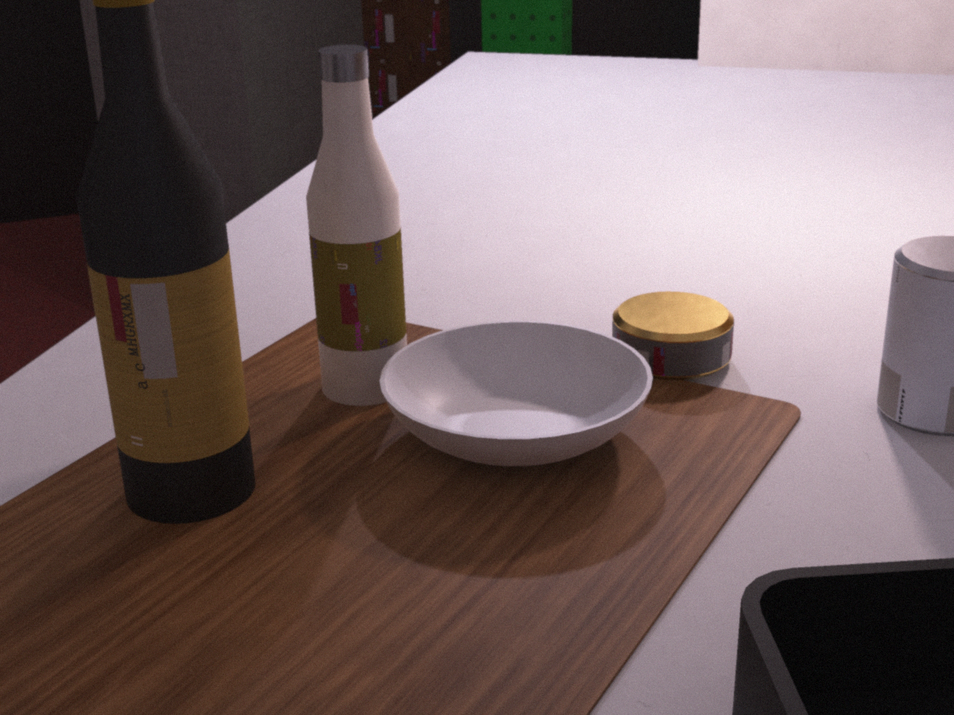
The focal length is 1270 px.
Query: I need the width of the can at 676,333. Report lengths in millimeters. A rough figure will do.
Result: Maybe 82 millimetres.
